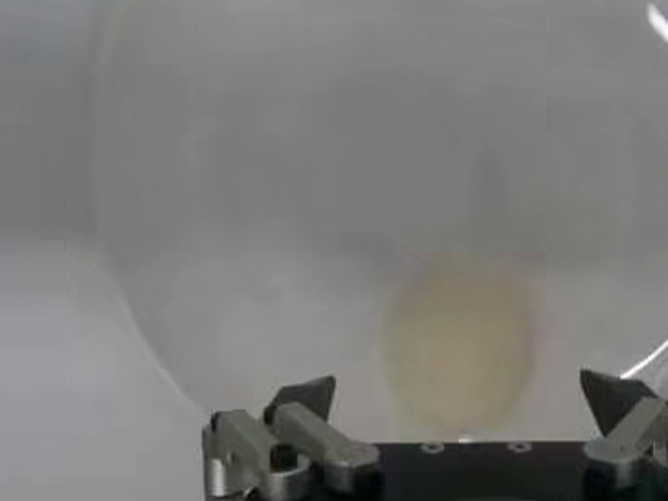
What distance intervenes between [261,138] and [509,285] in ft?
0.469

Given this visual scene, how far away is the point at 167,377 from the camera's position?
0.291 meters

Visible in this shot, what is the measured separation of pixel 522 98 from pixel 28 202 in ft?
0.770

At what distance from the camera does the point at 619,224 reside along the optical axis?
12.06 inches

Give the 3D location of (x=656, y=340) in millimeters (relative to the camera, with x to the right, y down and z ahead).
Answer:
(180, 51, 315)

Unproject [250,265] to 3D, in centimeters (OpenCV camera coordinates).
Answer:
(-3.8, 0.7, 29.3)

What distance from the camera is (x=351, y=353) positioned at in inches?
11.91

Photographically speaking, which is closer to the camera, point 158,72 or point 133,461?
point 158,72

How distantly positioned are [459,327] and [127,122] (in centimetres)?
18.1

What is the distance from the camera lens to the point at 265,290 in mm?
296

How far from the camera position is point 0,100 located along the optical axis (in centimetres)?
28.5

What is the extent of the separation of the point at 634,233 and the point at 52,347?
0.293 meters

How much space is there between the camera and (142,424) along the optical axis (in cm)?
30.3

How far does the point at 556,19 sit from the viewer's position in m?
0.290

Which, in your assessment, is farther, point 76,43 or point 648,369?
point 648,369

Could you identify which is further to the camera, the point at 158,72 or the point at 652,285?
the point at 652,285

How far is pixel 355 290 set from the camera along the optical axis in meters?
0.300

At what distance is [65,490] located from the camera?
0.303 meters

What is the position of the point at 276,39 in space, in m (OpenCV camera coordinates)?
(-0.025, -0.096, 0.282)

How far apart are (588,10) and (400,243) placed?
0.152 meters

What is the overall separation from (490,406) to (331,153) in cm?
15.3
